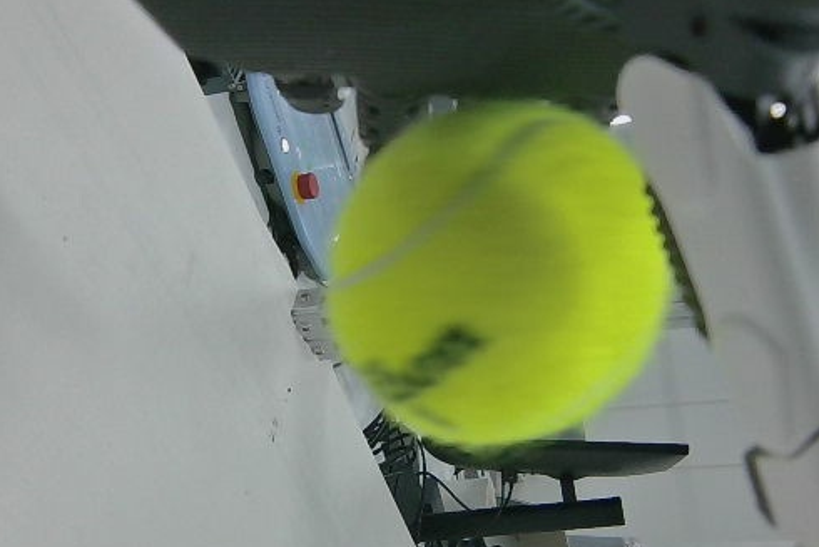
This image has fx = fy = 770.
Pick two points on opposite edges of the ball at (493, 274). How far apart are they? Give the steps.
Physical span ≈ 8.9 cm
Edge pixels: (446, 112), (541, 437)
Span in the image = sqrt((541 - 446)^2 + (437 - 112)^2) = 339 px
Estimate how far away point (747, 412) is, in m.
0.160
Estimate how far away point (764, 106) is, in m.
0.102
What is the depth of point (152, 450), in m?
0.472
